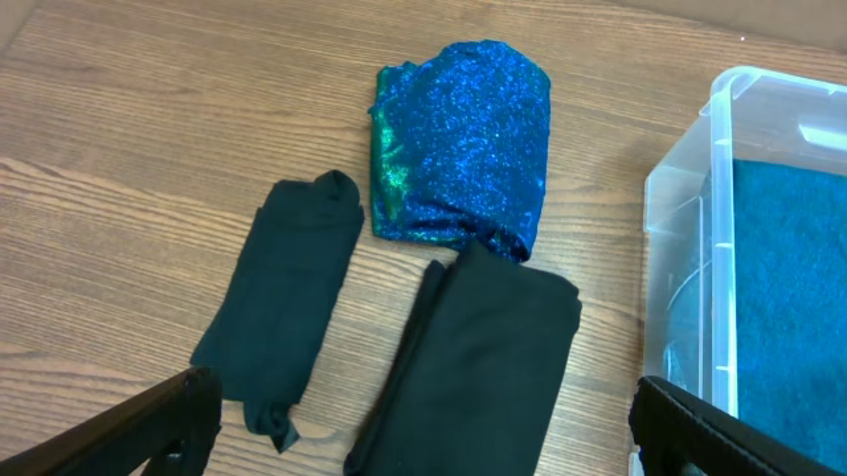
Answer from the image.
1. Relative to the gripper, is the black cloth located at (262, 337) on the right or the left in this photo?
left
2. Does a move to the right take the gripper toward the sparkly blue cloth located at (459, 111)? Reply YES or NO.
YES
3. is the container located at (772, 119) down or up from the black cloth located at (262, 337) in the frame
up
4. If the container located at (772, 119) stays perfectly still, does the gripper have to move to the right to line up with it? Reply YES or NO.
YES
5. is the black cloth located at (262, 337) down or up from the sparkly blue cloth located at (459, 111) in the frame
down
